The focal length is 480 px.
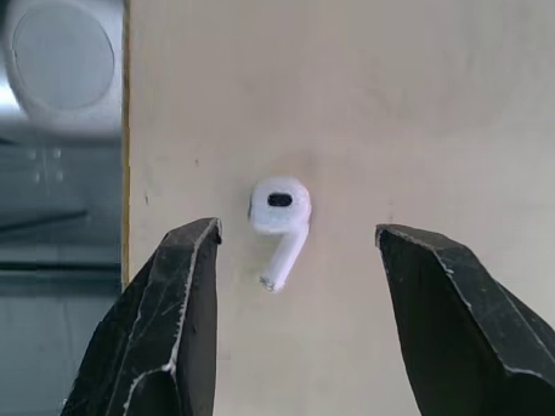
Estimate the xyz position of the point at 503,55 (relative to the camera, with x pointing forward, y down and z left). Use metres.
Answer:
(0.131, -0.043, -0.064)

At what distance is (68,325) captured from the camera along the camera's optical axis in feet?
2.733

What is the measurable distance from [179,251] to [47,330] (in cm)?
87.3

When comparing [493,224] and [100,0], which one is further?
[100,0]

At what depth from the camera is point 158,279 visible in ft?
0.236

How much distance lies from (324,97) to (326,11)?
0.075 ft

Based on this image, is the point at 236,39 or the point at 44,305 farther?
the point at 44,305

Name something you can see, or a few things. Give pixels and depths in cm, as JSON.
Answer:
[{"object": "single white earbud", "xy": [278, 216], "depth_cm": 12.5}]

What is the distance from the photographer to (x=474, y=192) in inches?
5.42

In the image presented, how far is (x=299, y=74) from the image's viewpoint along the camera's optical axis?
0.127 m

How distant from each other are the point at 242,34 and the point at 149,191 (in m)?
0.049

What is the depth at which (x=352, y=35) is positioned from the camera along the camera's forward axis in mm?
127

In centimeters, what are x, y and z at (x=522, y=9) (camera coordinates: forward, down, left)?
(12.9, -5.6, -6.9)

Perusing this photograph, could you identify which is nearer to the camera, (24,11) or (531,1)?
(531,1)

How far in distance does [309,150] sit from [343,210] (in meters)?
0.020

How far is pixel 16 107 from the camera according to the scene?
0.231 m

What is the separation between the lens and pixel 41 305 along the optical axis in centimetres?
82.3

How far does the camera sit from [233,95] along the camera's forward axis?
4.99 inches
